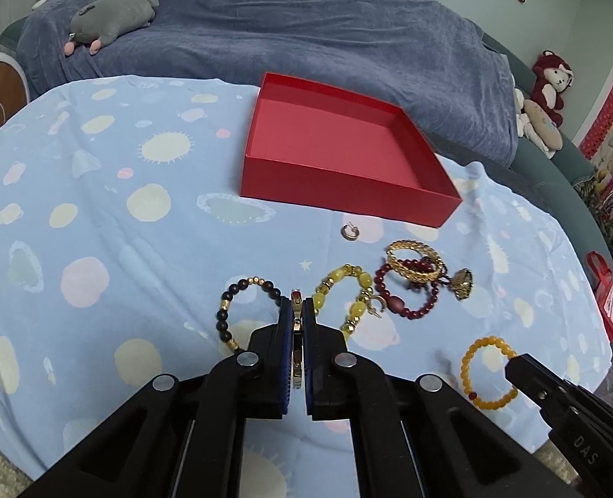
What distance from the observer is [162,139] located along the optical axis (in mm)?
279

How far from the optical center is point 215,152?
286mm

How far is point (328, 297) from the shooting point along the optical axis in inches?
8.52

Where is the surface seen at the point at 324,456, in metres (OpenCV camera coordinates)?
(0.013, 0.136, 0.141)

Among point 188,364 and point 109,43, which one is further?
point 109,43

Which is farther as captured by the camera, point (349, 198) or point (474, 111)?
point (474, 111)

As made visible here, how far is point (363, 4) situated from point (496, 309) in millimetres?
1366

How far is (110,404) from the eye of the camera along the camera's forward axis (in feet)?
0.397

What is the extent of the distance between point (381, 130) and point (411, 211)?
22.1cm

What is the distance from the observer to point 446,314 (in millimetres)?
235

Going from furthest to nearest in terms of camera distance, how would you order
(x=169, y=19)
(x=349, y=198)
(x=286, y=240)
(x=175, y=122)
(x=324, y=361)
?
(x=169, y=19) > (x=175, y=122) > (x=349, y=198) > (x=286, y=240) > (x=324, y=361)

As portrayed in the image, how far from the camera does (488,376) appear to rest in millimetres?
202

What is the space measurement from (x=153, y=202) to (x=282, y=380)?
8.68 inches

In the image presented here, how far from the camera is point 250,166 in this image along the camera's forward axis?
22.8 centimetres

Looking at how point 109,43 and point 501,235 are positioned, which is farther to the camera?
point 109,43

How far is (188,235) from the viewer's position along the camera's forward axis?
0.215 metres

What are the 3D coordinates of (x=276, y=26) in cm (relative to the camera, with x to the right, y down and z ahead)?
(-12.0, -93.4, 87.2)

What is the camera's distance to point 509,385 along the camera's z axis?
0.654 ft

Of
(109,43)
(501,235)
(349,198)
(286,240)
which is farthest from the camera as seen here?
(109,43)

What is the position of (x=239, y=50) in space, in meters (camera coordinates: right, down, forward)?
(-0.215, -0.644, 0.700)

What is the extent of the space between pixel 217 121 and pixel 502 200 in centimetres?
51.9

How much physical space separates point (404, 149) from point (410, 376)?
0.340 m

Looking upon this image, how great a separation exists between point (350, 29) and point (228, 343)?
128.1 centimetres
